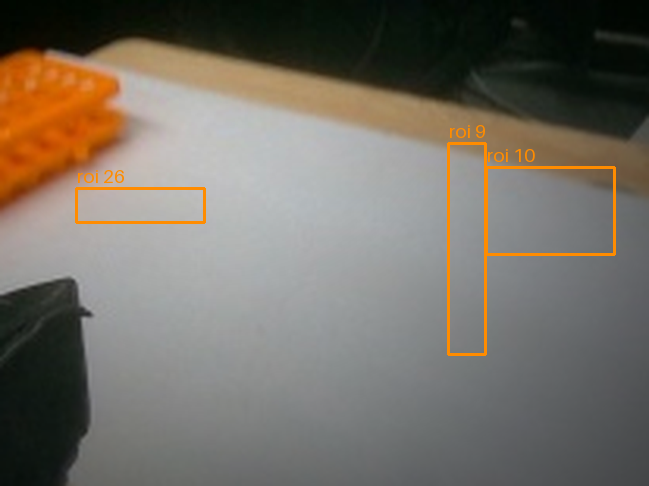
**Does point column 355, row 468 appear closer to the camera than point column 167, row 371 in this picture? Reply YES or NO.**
YES

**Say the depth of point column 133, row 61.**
27.5 inches

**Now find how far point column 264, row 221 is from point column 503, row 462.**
8.3 inches

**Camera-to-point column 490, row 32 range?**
82.5 inches

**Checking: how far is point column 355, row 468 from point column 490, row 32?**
79.7 inches

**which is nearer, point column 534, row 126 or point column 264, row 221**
point column 264, row 221

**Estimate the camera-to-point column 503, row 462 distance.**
10.5 inches

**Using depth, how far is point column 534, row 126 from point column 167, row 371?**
13.3 inches

